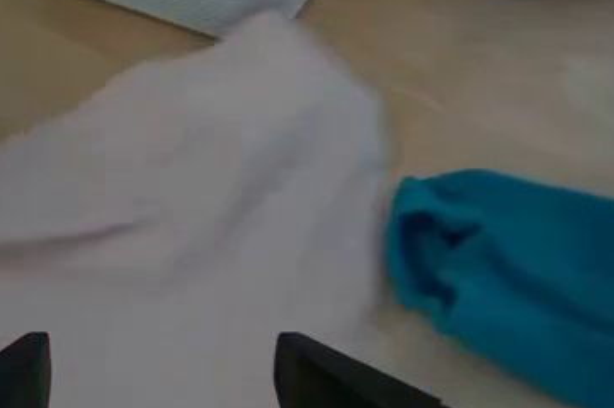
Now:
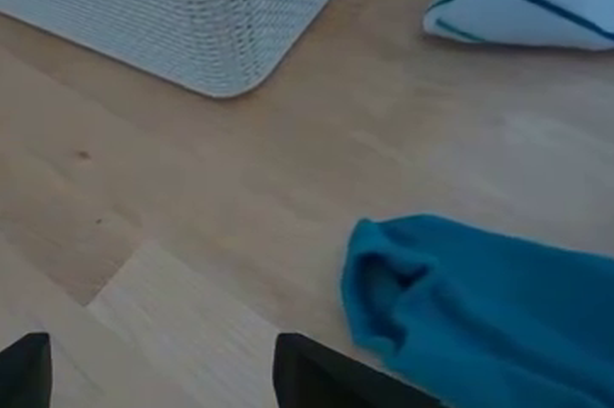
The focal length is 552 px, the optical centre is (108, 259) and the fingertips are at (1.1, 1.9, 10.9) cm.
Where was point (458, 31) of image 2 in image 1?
out of view
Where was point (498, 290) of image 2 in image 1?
[554, 247]
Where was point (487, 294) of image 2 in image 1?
[542, 252]
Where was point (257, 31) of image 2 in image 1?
out of view
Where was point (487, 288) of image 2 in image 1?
[542, 245]
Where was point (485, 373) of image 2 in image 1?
[540, 333]
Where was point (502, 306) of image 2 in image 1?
[558, 264]
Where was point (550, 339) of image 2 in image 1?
[610, 296]
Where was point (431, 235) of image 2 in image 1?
[481, 191]
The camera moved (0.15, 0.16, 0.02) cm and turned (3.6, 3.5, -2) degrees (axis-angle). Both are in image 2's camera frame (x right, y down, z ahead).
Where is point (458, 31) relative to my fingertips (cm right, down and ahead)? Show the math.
Same point in image 1: out of view, so can't triangulate
Estimated depth ≈ 24.0 cm
Right of the camera ≈ 15.4 cm
Down from the camera ≈ -10.0 cm
Offset = (right, down, depth) - fingertips = (15.4, -10.0, 24.0) - (1.1, 1.9, 10.9) = (14.3, -11.9, 13.1) cm
Would closing now pinch that exact spot? no
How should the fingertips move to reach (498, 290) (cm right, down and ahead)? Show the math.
Same point in image 1: (554, 247)
Lens distortion: small
With the camera's turn undone = (554, 247) rotated by (-3.6, -3.5, 2) degrees = (501, 296)
Parallax in y = 296 - 290 = 6 px, too small to triangulate
Estimated depth ≈ 18.8 cm
Right of the camera ≈ 13.5 cm
Down from the camera ≈ 1.1 cm
Offset = (right, down, depth) - fingertips = (13.5, 1.1, 18.8) - (1.1, 1.9, 10.9) = (12.4, -0.8, 7.9) cm
Would closing now pinch that exact spot? no
